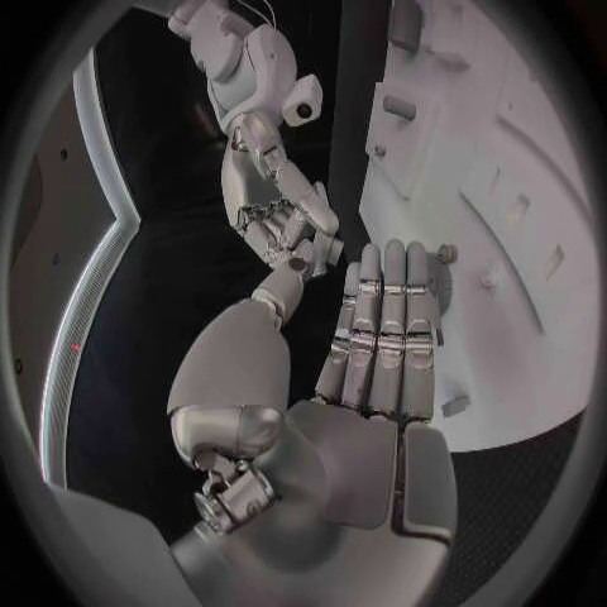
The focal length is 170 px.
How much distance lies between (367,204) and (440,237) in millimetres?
206

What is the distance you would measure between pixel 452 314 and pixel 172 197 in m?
1.976

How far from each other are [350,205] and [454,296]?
14.13 inches

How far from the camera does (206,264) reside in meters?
0.988

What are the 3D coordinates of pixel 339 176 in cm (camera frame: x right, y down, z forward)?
(10.7, -32.8, 49.4)

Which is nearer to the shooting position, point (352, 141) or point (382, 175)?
point (382, 175)

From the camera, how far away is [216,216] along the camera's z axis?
4.026ft

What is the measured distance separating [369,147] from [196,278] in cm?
105.2

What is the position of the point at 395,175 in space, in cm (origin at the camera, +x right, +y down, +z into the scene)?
(12.1, -14.1, 19.3)

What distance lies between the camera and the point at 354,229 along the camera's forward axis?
414mm

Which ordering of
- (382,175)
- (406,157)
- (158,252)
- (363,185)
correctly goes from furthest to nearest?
(158,252) > (363,185) > (382,175) > (406,157)

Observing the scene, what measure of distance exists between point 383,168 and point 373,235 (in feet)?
0.361

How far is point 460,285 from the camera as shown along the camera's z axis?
0.122 m

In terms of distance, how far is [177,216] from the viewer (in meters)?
1.296

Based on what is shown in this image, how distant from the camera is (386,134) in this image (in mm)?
188

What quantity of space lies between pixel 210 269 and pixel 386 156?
3.411 ft

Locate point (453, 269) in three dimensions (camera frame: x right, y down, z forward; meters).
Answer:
(0.142, -0.027, 0.130)

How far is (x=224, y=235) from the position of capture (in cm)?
111.0

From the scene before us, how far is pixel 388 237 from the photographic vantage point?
25.2 cm

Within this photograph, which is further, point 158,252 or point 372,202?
point 158,252

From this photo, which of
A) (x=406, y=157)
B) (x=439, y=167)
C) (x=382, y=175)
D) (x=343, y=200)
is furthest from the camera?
(x=343, y=200)

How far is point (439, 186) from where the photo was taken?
5.09 inches

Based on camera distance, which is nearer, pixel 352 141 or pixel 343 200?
pixel 352 141
